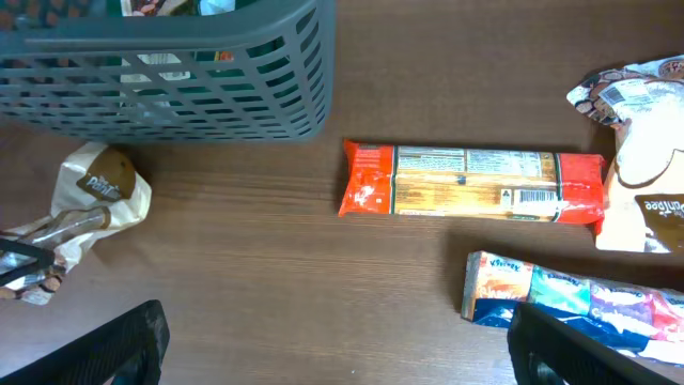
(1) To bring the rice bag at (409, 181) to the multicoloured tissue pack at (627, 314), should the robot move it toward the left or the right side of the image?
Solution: right
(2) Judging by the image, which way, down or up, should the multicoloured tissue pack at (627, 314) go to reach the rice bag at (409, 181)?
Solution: up
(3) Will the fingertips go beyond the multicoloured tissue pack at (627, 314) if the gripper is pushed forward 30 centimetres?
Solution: yes
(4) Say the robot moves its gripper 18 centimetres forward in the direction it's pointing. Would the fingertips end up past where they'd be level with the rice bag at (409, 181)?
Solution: no
